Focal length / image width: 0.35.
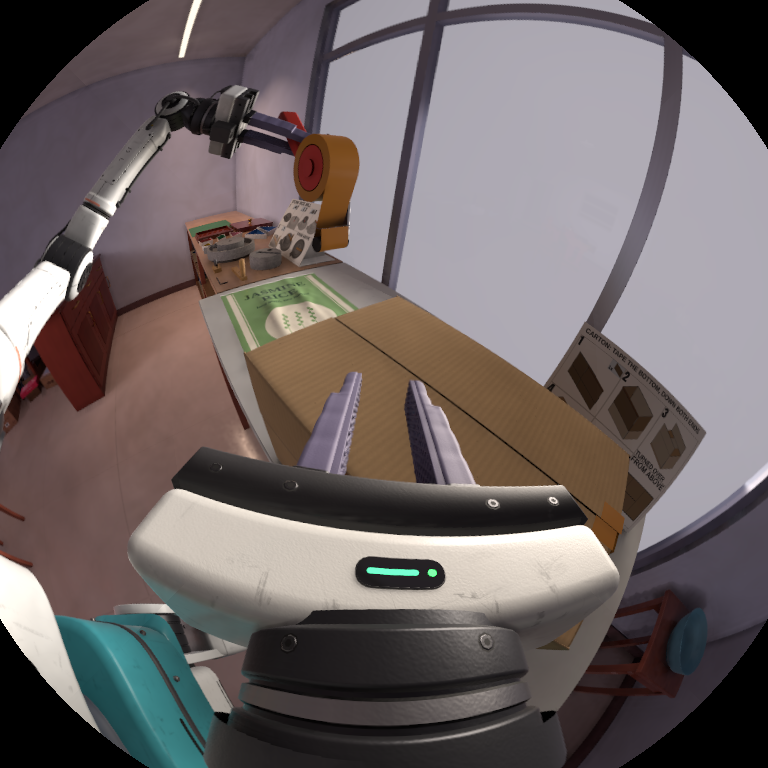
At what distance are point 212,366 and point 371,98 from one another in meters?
2.070

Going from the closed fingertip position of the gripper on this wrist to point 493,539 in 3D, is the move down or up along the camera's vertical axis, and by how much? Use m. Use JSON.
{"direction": "down", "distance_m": 0.034}

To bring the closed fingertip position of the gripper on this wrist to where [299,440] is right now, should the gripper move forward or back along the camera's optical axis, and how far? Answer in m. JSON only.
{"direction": "forward", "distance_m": 0.057}

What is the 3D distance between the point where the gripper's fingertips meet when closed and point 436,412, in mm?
63

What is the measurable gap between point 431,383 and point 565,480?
0.590 ft

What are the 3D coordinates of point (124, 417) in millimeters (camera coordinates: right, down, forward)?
(-1716, 222, 1201)

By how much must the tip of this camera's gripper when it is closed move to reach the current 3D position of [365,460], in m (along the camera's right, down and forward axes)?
(-0.015, 0.058, 0.009)

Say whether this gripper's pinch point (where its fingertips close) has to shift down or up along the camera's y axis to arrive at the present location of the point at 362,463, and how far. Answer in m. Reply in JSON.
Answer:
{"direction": "down", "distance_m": 0.060}

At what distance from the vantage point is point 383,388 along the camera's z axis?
0.918ft

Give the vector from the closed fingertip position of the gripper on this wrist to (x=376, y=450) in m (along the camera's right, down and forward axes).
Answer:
(-0.006, 0.051, 0.017)

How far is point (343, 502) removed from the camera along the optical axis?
66 millimetres

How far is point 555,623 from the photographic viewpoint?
3.9 cm

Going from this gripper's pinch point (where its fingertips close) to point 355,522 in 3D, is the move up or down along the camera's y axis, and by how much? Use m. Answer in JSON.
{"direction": "down", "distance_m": 0.028}

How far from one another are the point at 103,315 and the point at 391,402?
2911 millimetres

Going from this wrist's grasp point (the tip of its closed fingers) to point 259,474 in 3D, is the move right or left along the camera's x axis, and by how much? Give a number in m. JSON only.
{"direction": "left", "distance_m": 0.035}

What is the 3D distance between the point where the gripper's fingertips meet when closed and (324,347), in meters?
0.137

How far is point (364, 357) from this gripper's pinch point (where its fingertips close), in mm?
111

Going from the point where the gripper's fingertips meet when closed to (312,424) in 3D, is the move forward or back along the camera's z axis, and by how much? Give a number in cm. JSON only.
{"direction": "forward", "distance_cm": 2.7}

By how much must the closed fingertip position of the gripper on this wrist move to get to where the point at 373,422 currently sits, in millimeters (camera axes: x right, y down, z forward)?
(-9, 30, 38)

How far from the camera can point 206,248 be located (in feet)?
3.627
